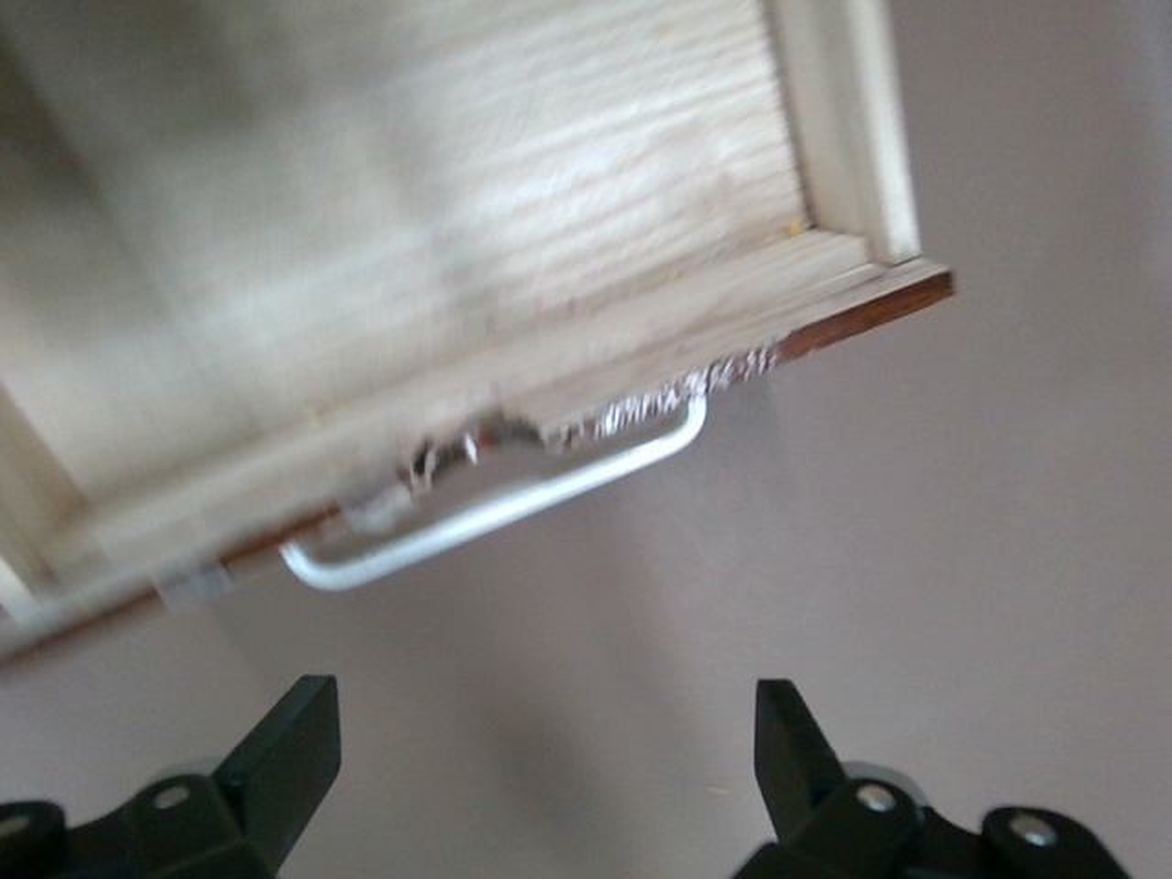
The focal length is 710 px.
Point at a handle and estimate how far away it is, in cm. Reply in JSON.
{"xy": [583, 471], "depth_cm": 27.3}
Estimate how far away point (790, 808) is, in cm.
12.5
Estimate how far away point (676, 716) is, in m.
0.48
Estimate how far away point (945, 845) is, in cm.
10.1
